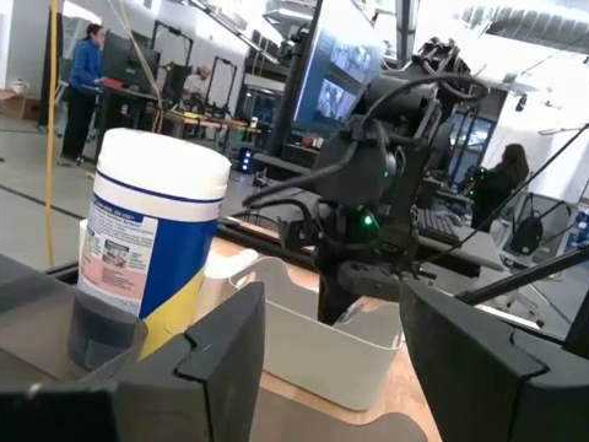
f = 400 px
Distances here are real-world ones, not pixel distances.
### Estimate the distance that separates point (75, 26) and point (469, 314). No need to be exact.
about 4665mm

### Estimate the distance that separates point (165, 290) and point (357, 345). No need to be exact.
about 194mm

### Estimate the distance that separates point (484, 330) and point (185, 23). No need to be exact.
about 5325mm

